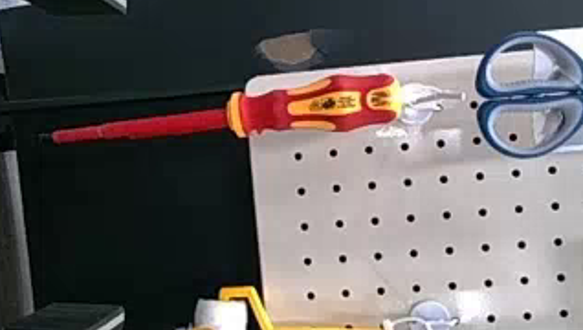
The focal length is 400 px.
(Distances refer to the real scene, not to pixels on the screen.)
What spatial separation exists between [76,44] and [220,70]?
0.15 metres

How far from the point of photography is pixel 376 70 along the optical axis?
315 millimetres

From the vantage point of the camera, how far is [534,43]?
223mm

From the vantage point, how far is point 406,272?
1.044ft

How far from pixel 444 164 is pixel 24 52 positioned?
1.368 ft

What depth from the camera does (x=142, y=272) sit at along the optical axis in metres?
0.39

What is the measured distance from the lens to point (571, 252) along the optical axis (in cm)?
30.1

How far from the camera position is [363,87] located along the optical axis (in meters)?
0.22

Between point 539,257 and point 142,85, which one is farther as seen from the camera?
point 142,85

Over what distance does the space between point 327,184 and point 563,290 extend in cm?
20.8

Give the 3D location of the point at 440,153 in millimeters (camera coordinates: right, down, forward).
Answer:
(121, -10, 313)

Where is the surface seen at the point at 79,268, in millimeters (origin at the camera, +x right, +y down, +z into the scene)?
(-207, 102, 403)

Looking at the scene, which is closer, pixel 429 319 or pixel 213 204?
pixel 429 319

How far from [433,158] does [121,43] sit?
1.021ft

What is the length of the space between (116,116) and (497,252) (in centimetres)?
36.1

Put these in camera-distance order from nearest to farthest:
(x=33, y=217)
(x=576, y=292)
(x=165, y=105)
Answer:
1. (x=576, y=292)
2. (x=165, y=105)
3. (x=33, y=217)

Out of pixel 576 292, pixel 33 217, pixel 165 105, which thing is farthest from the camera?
pixel 33 217

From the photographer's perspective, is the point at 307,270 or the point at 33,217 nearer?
the point at 307,270

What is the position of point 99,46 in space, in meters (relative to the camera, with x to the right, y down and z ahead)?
(-0.186, -0.116, 0.397)

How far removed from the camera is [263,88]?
32.2 centimetres

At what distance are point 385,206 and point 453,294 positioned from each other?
9.0 cm

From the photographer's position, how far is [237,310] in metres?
0.32

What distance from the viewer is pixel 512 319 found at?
1.011ft
